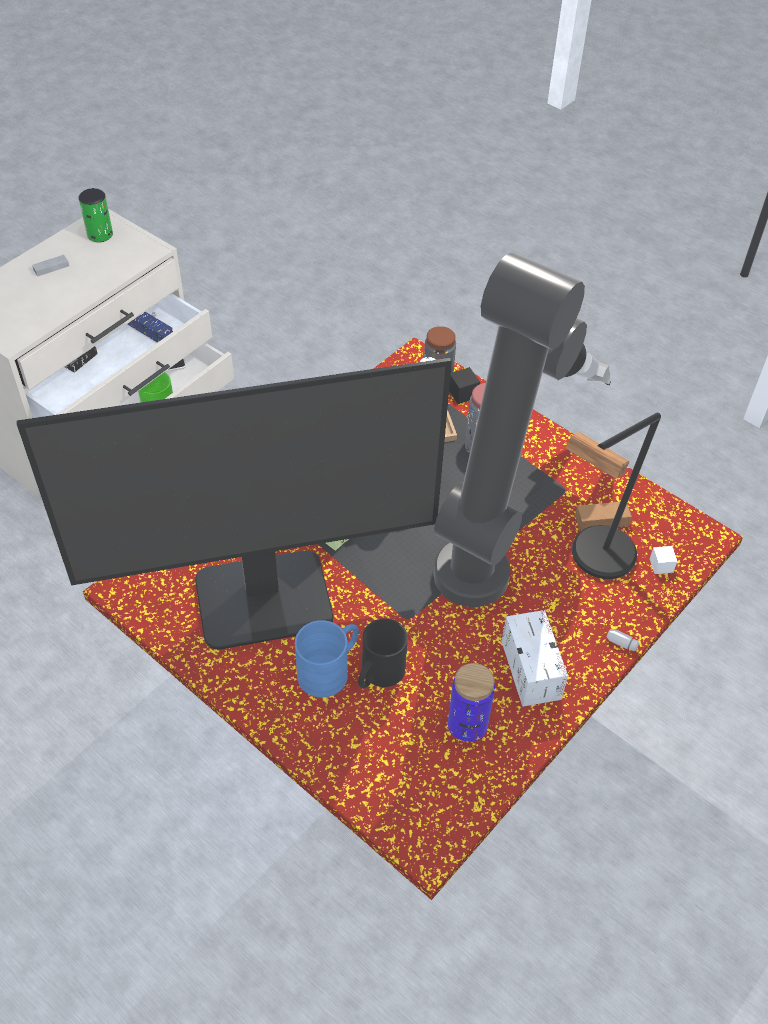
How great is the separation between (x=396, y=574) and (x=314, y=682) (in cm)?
28.3

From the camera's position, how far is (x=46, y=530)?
9.809 feet

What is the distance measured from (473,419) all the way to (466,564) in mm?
323

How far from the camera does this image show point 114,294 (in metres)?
2.906

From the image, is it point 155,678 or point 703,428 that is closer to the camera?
point 155,678

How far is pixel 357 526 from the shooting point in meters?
1.827

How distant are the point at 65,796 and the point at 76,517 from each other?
3.598 feet

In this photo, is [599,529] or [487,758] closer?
[487,758]

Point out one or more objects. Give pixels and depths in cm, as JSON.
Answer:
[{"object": "box", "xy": [600, 515], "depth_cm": 203.0}, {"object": "jar", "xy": [471, 702], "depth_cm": 167.4}]

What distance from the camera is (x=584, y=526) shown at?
203.4 centimetres

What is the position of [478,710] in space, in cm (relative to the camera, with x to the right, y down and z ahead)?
(14.2, 29.9, 169.0)

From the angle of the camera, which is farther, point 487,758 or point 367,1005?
point 367,1005

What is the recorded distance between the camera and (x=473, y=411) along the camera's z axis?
2062mm

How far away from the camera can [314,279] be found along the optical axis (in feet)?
12.012

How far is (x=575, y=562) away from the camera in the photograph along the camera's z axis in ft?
6.555

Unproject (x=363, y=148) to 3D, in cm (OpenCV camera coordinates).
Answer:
(-7.6, -133.9, 413.6)

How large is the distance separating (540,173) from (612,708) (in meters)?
2.180

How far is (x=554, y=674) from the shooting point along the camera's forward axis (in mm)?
1763
